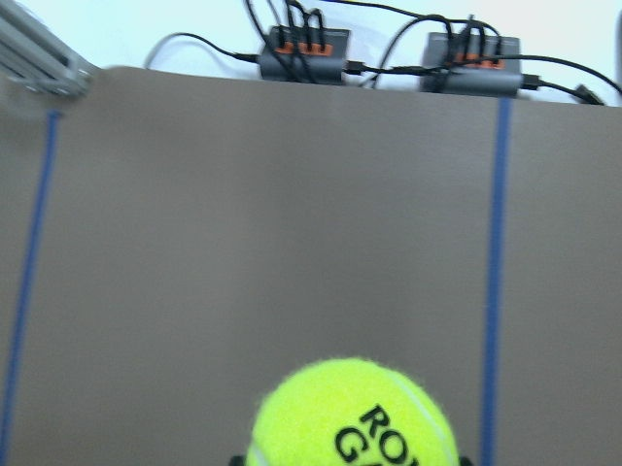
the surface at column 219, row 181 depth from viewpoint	424 millimeters.
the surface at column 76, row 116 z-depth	473 millimeters.
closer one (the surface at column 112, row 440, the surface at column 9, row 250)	The surface at column 112, row 440.
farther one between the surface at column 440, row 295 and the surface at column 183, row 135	The surface at column 183, row 135.
